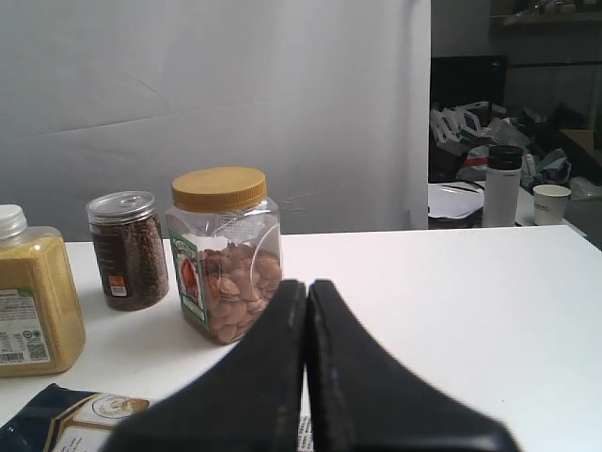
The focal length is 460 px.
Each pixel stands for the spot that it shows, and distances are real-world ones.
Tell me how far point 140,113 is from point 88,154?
0.141 meters

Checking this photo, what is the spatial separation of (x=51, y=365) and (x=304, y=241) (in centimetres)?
36.8

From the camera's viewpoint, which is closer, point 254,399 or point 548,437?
point 254,399

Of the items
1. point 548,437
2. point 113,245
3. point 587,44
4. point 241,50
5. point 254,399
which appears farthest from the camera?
point 587,44

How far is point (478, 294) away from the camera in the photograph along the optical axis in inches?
21.32

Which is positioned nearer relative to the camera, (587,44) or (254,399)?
(254,399)

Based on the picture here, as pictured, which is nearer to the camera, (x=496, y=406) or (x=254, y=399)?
(x=254, y=399)

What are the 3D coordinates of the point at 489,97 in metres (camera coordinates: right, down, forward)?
(1.407, -0.815, 3.472)

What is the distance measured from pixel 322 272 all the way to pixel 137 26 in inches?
23.03

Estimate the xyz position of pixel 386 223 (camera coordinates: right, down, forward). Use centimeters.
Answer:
(18.1, 3.5, 97.6)

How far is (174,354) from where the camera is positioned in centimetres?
46.2

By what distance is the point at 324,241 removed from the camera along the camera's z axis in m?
0.696

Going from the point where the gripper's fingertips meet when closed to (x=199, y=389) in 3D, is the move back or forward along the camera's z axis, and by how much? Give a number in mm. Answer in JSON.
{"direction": "back", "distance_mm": 54}

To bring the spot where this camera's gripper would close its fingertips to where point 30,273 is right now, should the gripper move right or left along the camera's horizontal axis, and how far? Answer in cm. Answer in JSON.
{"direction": "left", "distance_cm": 23.3}

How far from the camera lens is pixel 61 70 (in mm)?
885

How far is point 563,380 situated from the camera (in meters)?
0.407

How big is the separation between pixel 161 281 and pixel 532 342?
0.411m

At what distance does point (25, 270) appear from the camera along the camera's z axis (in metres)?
0.400

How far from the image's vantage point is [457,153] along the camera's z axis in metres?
3.432

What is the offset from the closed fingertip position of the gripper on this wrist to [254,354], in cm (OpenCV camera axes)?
(-0.9, -0.9, -4.1)

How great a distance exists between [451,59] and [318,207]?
2858mm

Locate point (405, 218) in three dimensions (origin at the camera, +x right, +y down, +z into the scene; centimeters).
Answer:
(21.9, 2.4, 96.1)

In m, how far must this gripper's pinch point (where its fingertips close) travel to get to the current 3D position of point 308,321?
0.023

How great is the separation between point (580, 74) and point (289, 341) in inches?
153.05

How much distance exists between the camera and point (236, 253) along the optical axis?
0.457 m

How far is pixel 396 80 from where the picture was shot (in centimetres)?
86.4

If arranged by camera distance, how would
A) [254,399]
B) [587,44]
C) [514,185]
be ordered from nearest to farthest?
1. [254,399]
2. [514,185]
3. [587,44]
